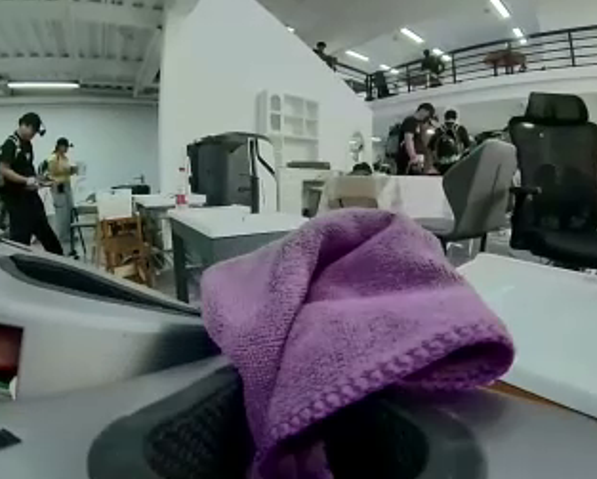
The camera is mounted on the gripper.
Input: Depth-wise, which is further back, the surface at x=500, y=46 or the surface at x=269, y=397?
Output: the surface at x=500, y=46
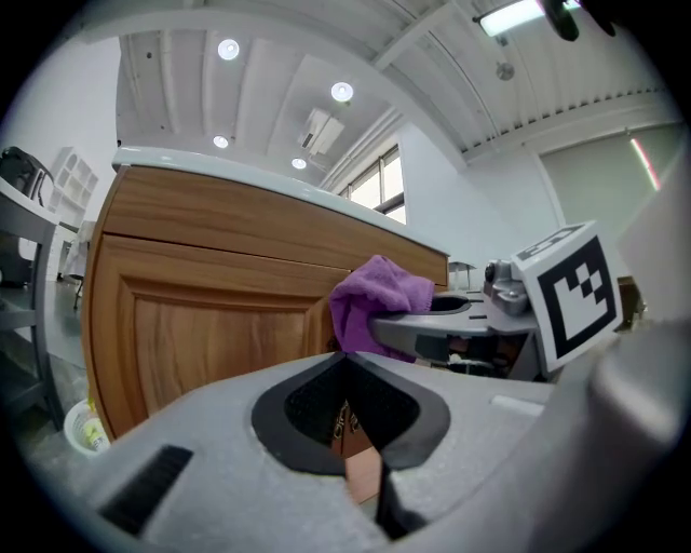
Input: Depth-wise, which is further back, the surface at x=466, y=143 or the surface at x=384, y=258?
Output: the surface at x=466, y=143
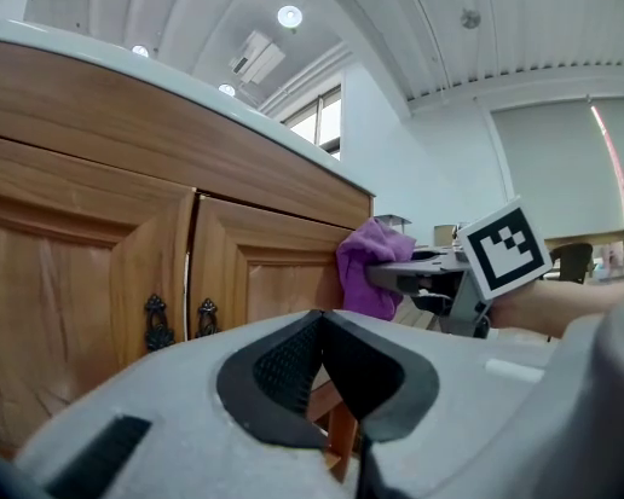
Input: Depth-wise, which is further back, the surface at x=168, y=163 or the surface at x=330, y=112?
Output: the surface at x=330, y=112
